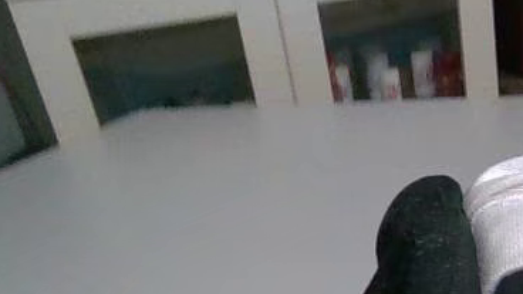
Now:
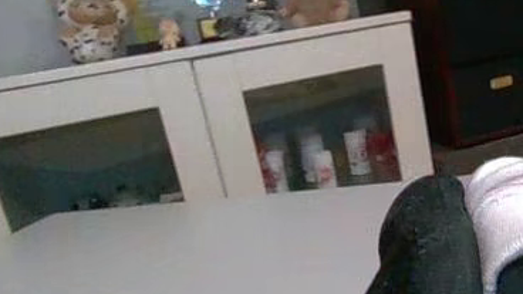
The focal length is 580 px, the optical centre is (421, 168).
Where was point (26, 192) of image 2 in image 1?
[113, 89]
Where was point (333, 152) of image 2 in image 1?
[400, 71]
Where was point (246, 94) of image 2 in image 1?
[320, 5]
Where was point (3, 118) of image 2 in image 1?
[91, 17]
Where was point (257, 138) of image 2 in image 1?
[329, 51]
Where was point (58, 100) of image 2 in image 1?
[142, 1]
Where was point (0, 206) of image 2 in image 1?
[90, 101]
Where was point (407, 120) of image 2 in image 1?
[476, 42]
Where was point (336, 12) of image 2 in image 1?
out of view
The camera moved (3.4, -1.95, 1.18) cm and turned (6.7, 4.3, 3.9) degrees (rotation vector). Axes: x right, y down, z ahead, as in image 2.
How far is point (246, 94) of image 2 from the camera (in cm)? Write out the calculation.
In image 1: (320, 5)
Lens distortion: small
Corrected for the turn = (320, 5) rotated by (-6.7, -4.3, -3.9) degrees = (269, 83)
Parallax in x = 269 - 246 = 23 px
Pixels from centre = 269 - 421 = -152 px
Depth = (focal length * move right - pixels from centre * move ahead) / parallax = (580 * 3.4 - (-152) * 1.18) / 23 = (1972 - (-179.36)) / 23 = 2151.36 / 23 = 93.5 cm
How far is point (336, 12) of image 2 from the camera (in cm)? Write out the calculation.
In image 1: out of view, so can't triangulate
Depth: about 117.0 cm
